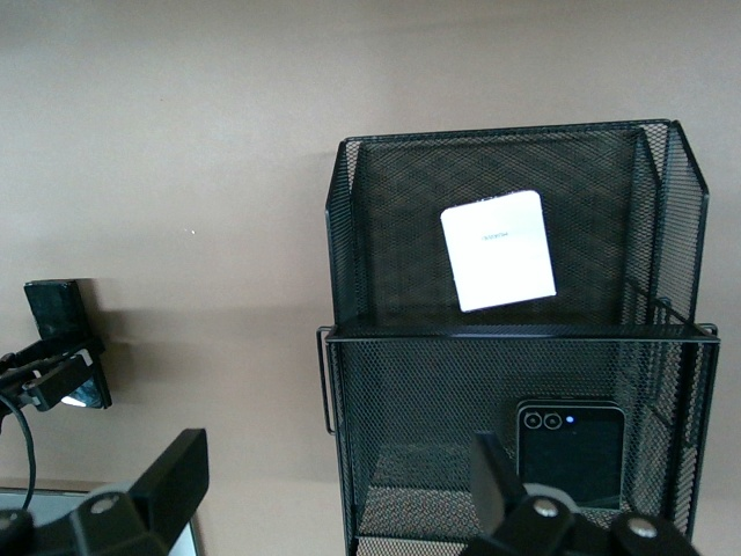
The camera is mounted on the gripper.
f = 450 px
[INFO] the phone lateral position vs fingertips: right by 149 millimetres
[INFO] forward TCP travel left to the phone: 138 millimetres
